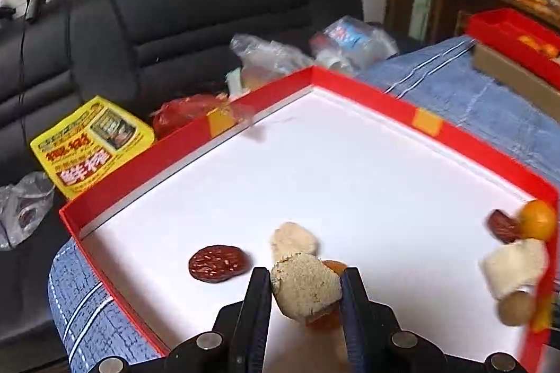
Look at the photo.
The red date is the target. Does the red-rimmed white tray at (456,131) need to go farther from the camera or closer to it to reach it? Select one.
A. closer
B. farther
=> A.
Keeping the red-rimmed white tray at (456,131) where it is, which way must the red date be moved to reach it, right or left?
A. left
B. right
=> B.
Moving the red-rimmed white tray at (456,131) toward the red date: up or down, as seen in the picture?
A. up
B. down
=> B.
Is the red date wider than 2 in in width?
A. No
B. Yes
=> A.
